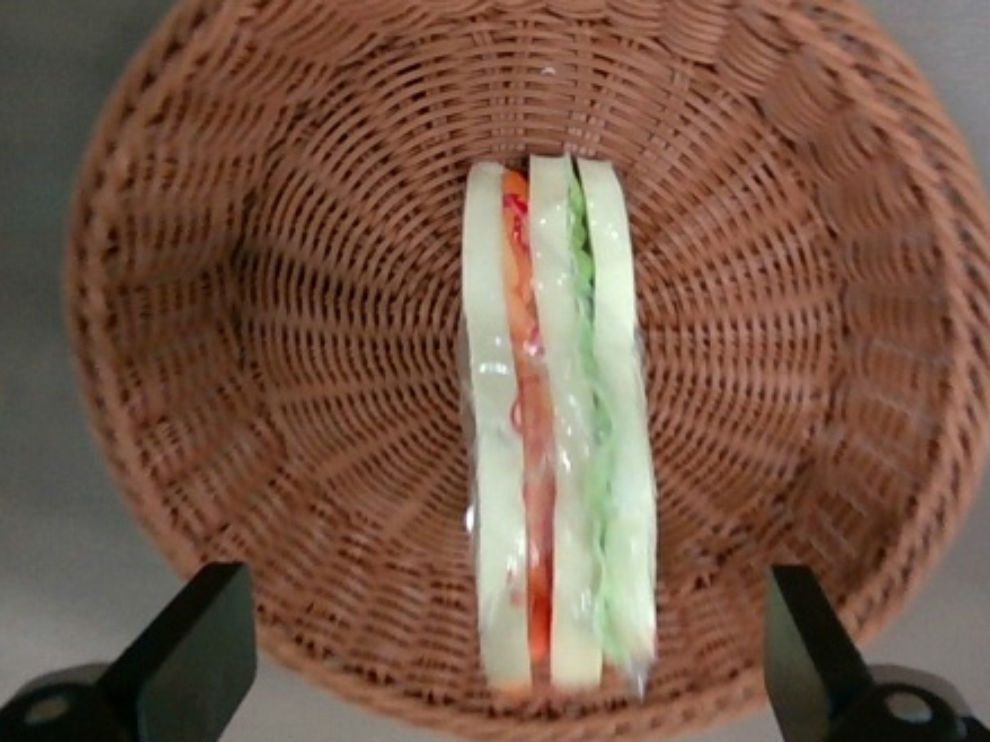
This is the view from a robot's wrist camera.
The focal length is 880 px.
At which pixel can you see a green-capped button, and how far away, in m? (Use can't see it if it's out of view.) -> can't see it
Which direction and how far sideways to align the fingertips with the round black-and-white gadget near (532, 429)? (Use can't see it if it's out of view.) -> can't see it
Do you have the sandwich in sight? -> Yes
